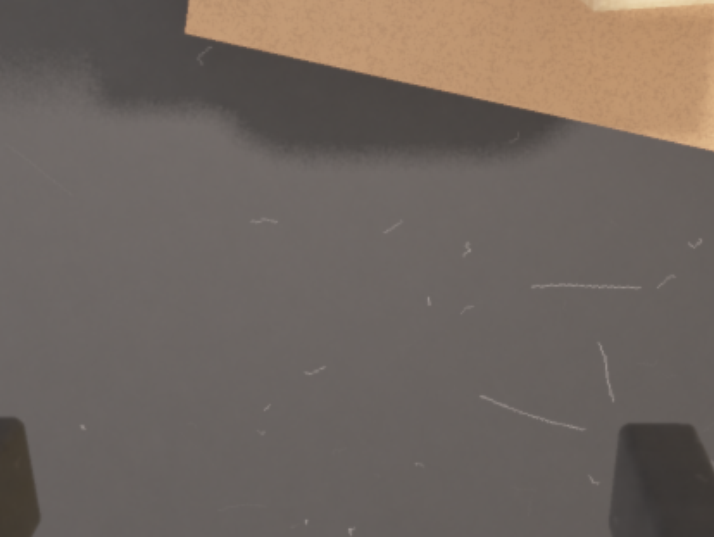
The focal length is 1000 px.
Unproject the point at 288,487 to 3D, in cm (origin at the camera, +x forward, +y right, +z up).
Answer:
(32.2, -2.2, -7.1)

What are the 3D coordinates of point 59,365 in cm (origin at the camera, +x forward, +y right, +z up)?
(30.4, -8.9, -2.9)

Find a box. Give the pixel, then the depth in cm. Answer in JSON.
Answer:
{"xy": [638, 71], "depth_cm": 24.1}

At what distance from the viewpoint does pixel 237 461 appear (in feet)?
1.042

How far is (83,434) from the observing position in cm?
31.4

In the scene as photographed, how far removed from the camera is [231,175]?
0.917 feet

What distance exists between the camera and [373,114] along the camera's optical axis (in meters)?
0.272

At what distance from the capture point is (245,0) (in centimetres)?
23.7

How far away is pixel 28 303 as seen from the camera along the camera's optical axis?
296mm

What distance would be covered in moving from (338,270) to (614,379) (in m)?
0.092

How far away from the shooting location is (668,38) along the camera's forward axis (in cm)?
23.8

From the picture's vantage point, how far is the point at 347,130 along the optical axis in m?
0.274
